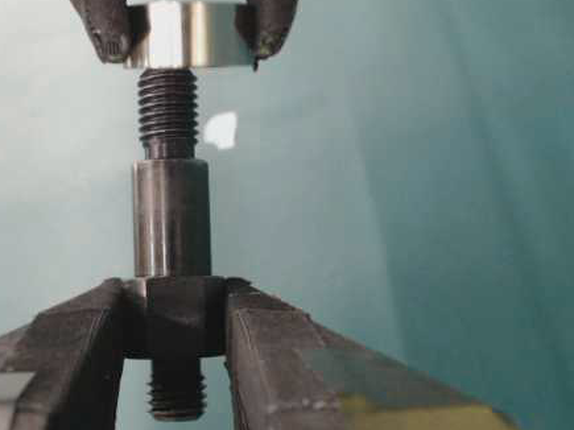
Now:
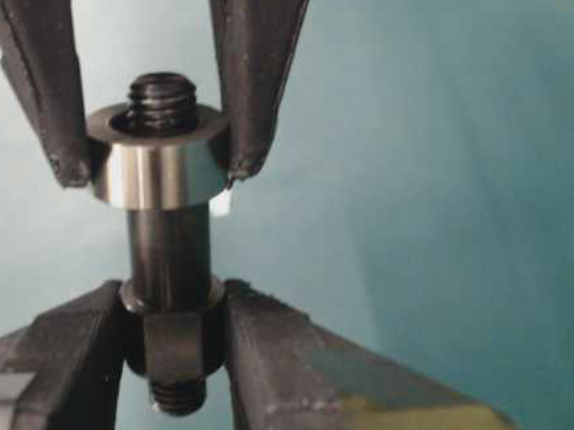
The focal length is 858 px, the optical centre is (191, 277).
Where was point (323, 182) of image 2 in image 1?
[323, 122]
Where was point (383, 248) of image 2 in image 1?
[381, 186]
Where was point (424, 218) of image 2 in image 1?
[421, 156]
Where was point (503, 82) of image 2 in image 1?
[502, 23]
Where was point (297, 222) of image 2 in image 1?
[297, 160]
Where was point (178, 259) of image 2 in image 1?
moved
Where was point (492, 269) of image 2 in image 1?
[488, 206]
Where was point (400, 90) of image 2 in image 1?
[400, 31]
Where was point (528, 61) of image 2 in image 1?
[527, 2]
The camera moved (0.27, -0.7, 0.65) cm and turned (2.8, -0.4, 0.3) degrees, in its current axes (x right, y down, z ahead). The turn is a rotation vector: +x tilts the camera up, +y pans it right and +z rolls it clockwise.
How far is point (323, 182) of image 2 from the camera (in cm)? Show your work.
Same point in image 1: (323, 122)
Lens distortion: small
Corrected for the turn = (323, 122) rotated by (-2.8, 0.4, -0.3) degrees = (327, 164)
Disparity in y = 164 - 182 = -18 px
Pixels from centre = 164 - 277 = -113 px
Depth = (focal length × move down - pixels from centre × move ahead) / disparity = (858 × (-0.7) - (-113) × 0.65) / (-18) = (-600.6 - (-73.45)) / (-18) = -527.15 / (-18) = 29.3 cm
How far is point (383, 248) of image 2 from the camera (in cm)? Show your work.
Same point in image 1: (381, 186)
Lens distortion: small
Corrected for the turn = (381, 186) rotated by (-2.8, 0.4, -0.3) degrees = (386, 227)
Disparity in y = 227 - 248 = -21 px
Pixels from centre = 227 - 277 = -50 px
Depth = (focal length × move down - pixels from centre × move ahead) / disparity = (858 × (-0.7) - (-50) × 0.65) / (-21) = (-600.6 - (-32.5)) / (-21) = -568.1 / (-21) = 27.1 cm
